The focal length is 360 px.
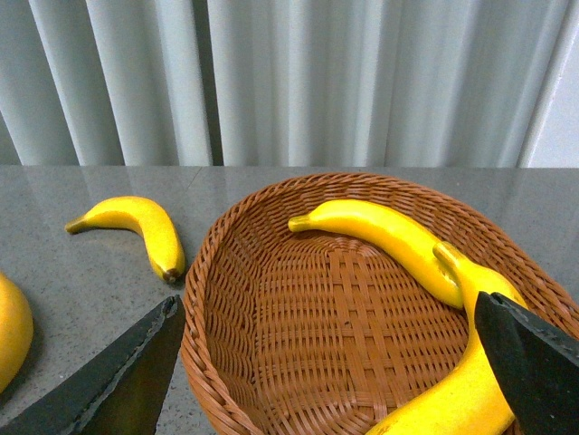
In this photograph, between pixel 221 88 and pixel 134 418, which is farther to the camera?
pixel 221 88

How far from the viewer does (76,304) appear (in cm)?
32.0

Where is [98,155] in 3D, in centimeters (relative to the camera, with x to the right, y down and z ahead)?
(-33.7, -11.6, 62.7)

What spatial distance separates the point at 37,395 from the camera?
0.802 ft

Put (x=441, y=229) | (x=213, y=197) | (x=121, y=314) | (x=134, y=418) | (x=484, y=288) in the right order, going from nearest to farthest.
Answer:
1. (x=134, y=418)
2. (x=484, y=288)
3. (x=121, y=314)
4. (x=441, y=229)
5. (x=213, y=197)

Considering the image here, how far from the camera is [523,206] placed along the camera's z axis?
0.488 meters

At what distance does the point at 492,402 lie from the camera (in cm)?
18.0

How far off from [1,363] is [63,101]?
0.469 metres

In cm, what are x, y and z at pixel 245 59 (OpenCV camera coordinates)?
(-7.0, -25.4, 56.1)

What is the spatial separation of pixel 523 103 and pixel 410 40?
0.211 m

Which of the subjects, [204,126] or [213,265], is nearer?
[213,265]

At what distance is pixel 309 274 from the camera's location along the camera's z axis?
339 mm

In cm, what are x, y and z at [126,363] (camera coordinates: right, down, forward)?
(-3.3, 2.9, 7.2)

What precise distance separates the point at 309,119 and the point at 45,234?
1.346 ft

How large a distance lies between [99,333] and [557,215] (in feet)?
1.779

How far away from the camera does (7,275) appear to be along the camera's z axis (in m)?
0.357

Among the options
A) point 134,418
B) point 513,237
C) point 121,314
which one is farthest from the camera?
point 513,237

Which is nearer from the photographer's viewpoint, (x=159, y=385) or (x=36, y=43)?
(x=159, y=385)

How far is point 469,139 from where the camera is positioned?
2.032 feet

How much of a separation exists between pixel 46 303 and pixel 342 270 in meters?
0.272

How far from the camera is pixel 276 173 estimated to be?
0.593 meters

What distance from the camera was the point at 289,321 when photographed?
0.940ft

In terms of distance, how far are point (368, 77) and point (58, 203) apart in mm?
489
